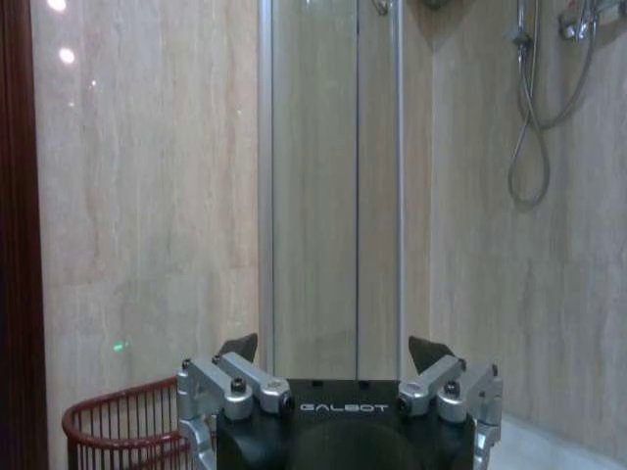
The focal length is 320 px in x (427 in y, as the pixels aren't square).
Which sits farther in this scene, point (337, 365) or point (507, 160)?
point (507, 160)

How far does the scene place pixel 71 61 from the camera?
2.240ft

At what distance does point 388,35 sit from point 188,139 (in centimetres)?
52.4

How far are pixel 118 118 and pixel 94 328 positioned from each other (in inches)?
14.30

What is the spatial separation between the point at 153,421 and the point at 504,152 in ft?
4.341

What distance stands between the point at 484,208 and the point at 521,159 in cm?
18.1

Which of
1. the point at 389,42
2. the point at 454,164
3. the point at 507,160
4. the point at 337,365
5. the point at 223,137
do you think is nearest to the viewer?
the point at 389,42

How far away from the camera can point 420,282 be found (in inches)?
55.36

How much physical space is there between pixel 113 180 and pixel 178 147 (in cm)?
16.0

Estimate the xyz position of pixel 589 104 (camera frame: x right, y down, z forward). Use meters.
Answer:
(0.865, -0.315, 1.007)

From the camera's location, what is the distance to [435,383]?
5.51 inches

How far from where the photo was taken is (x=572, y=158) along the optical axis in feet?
3.398

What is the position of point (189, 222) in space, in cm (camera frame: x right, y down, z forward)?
(-33.3, -2.8, 83.2)

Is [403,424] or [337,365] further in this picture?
[337,365]

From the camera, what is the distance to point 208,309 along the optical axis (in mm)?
866

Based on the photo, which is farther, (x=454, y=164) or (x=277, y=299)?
(x=454, y=164)

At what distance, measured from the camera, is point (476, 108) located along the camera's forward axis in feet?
4.196

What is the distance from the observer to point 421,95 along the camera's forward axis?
1391mm

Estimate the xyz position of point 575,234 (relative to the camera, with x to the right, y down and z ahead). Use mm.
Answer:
(841, -5, 1028)

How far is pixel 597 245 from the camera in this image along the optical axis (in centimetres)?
98.5

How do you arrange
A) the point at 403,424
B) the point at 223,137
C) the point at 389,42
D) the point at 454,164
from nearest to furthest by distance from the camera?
the point at 403,424, the point at 389,42, the point at 223,137, the point at 454,164

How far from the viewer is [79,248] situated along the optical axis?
2.292ft

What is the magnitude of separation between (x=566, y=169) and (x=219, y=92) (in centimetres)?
111.5
